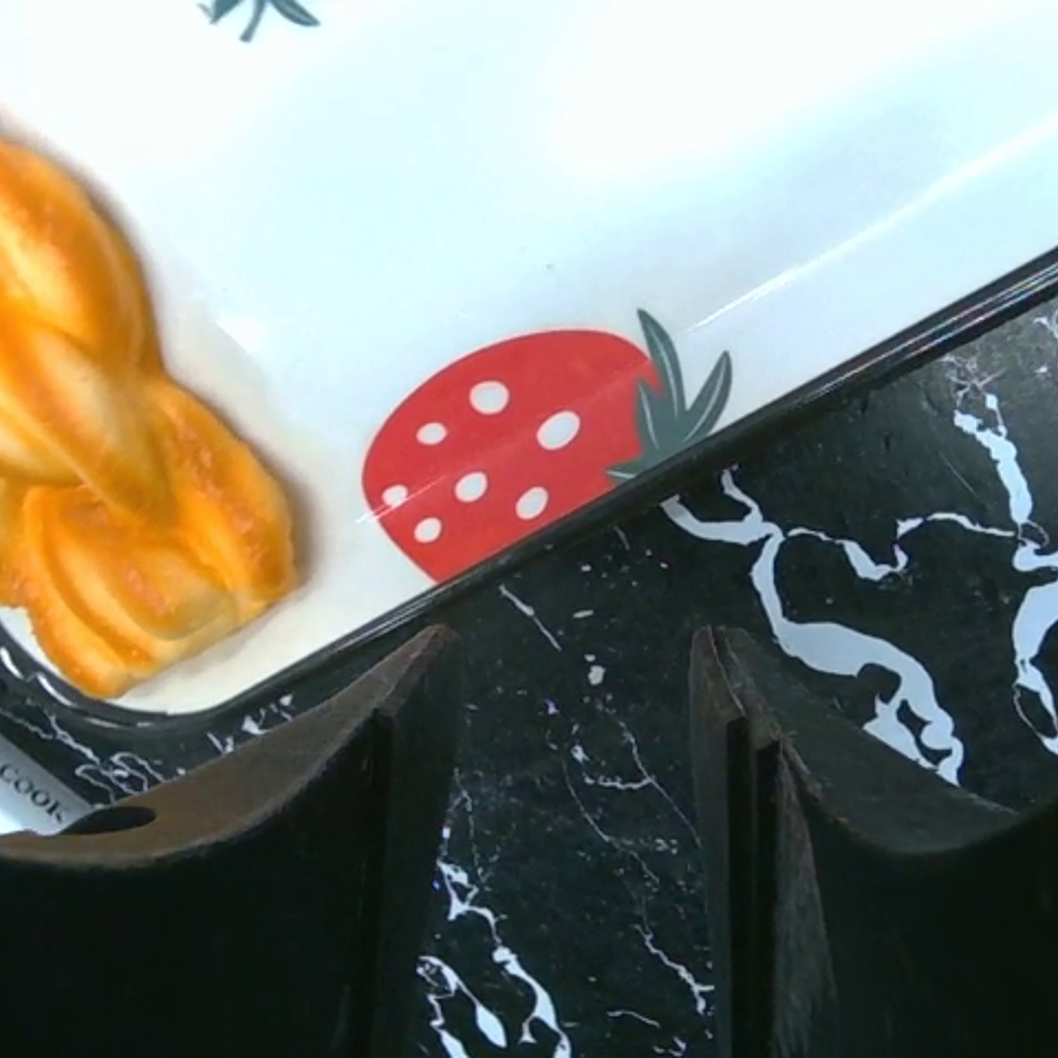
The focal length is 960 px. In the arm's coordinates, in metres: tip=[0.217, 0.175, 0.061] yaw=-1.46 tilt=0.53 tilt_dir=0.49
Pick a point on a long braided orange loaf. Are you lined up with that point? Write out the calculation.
Long braided orange loaf: pixel (102, 508)
Where the gripper would land: (636, 525)
Error right in the picture: about -0.103 m
Error up in the picture: about 0.006 m
Picture right, in the arm's axes = (cos(yaw), sin(yaw)) = (cos(-1.46), sin(-1.46)) = (0.111, -0.994)
Picture up, in the arm's axes = (-sin(yaw), cos(yaw)) = (0.994, 0.111)
Move = error right * picture right + error up * picture up = -0.103 * (0.111, -0.994) + 0.006 * (0.994, 0.111) = (-0.005, 0.103) m
Target = tip + move = (0.217, 0.175) + (-0.005, 0.103) = (0.212, 0.278) m
Distance to move = sqrt((-0.005)^2 + 0.103^2) = 0.103 m
Lined up (within 0.02 m)? 0.103 >= 0.02, so no
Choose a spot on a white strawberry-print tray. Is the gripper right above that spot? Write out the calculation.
White strawberry-print tray: pixel (525, 225)
Where the gripper would land: (636, 525)
Error right in the picture: about -0.021 m
Error up in the picture: about 0.059 m
Picture right, in the arm's axes = (cos(yaw), sin(yaw)) = (cos(-1.46), sin(-1.46)) = (0.111, -0.994)
Picture up, in the arm's axes = (-sin(yaw), cos(yaw)) = (0.994, 0.111)
Move = error right * picture right + error up * picture up = -0.021 * (0.111, -0.994) + 0.059 * (0.994, 0.111) = (0.056, 0.027) m
Target = tip + move = (0.217, 0.175) + (0.056, 0.027) = (0.273, 0.202) m
Distance to move = sqrt(0.056^2 + 0.027^2) = 0.062 m
Lined up (within 0.02 m)? 0.062 >= 0.02, so no
